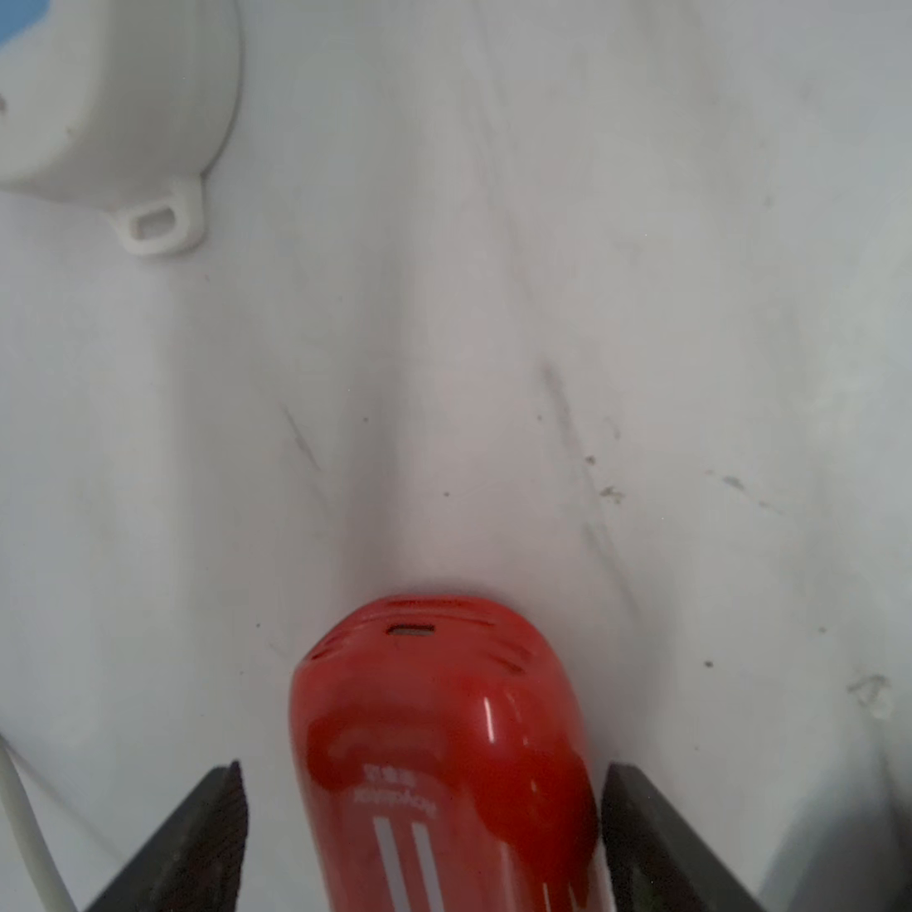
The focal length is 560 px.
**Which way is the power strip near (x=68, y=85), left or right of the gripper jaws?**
My answer: left.

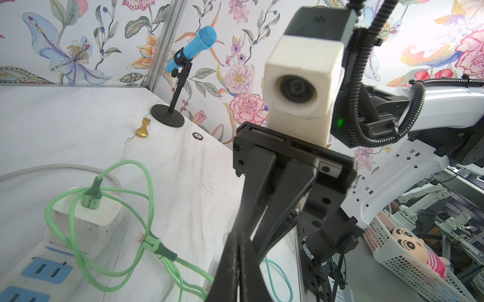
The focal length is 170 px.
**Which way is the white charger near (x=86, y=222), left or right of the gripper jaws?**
My answer: left.

